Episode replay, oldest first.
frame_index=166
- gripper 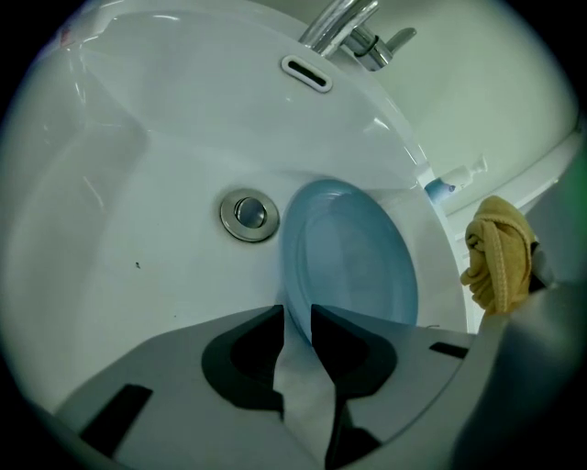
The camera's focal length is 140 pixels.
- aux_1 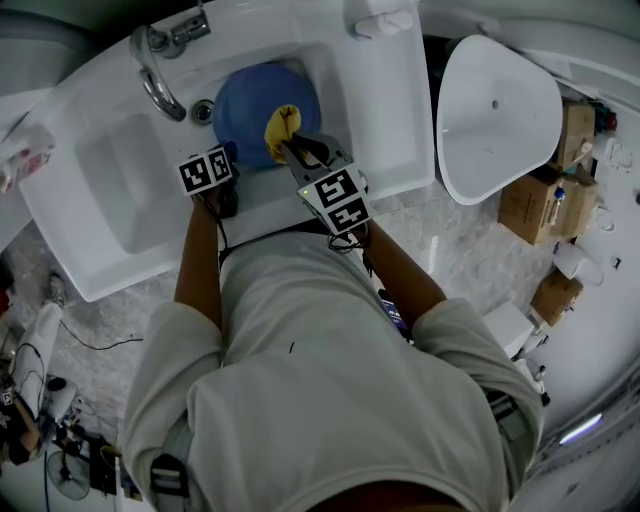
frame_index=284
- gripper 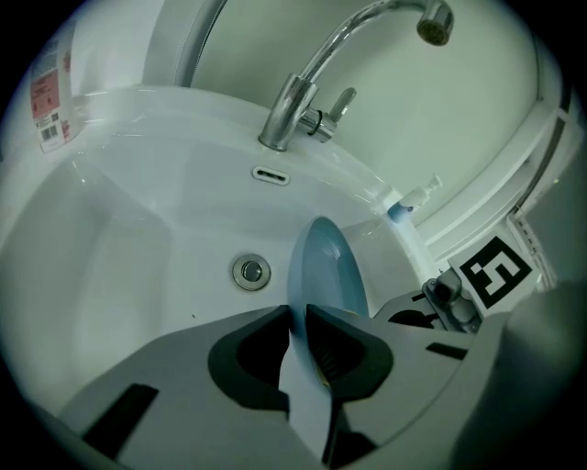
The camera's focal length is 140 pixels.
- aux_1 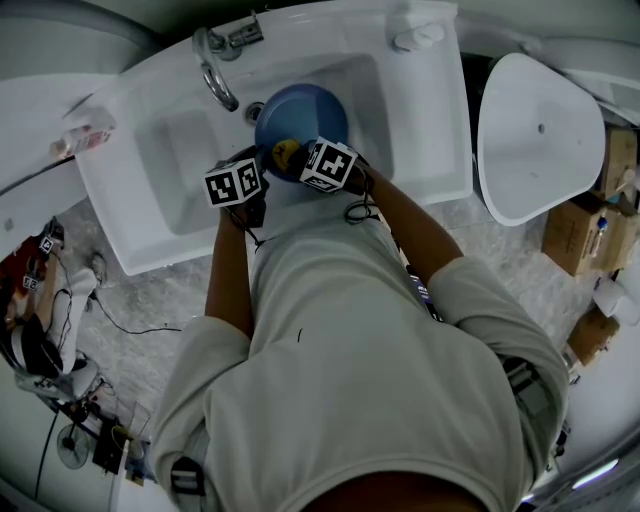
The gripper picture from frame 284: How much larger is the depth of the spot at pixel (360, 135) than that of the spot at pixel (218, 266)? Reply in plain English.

Close to 17.2 cm.

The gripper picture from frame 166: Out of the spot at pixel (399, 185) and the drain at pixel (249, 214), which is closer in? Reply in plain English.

It looks like the drain at pixel (249, 214) is nearer.

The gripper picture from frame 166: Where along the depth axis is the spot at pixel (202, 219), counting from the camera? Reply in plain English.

It's roughly 10.9 cm from the lens.

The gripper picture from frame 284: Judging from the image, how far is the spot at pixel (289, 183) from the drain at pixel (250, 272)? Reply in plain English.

That's roughly 15.5 cm.

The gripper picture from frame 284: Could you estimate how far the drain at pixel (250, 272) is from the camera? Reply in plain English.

21.8 cm or so.

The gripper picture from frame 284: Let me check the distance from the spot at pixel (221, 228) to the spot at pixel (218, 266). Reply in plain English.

Close to 6.4 cm.

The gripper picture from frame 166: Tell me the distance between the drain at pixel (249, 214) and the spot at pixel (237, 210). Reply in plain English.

About 1.3 cm.

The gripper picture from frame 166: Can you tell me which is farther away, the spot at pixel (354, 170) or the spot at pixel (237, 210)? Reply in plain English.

That's the spot at pixel (354, 170).

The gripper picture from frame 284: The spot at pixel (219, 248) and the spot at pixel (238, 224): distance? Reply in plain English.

Somewhere around 5.1 cm.

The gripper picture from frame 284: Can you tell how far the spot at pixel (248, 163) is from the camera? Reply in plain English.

Depth: 16.6 cm.

